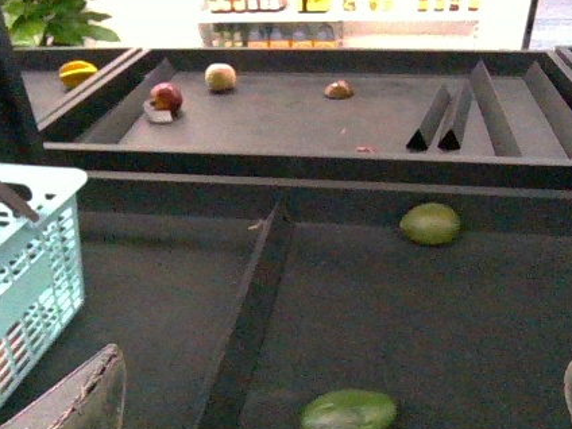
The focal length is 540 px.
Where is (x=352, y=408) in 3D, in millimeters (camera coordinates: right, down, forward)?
(68, 198, 536)

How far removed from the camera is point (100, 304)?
0.750 meters

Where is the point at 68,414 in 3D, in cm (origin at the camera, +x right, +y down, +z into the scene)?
(-3.2, 2.9, 7.8)

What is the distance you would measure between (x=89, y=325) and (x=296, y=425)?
314 millimetres

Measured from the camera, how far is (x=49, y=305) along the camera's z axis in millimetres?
657

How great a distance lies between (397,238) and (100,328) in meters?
0.476

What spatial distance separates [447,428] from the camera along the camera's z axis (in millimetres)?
551

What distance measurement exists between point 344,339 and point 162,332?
23.8 cm

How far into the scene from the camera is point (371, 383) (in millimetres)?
614

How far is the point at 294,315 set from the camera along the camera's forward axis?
0.732 meters

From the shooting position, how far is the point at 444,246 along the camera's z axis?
0.855 metres

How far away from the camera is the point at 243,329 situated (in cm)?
63.6

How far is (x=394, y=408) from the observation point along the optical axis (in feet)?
1.796

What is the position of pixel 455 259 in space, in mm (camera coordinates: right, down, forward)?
(263, 70, 823)

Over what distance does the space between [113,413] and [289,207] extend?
81.5 centimetres

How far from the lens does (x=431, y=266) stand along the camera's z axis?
0.812m
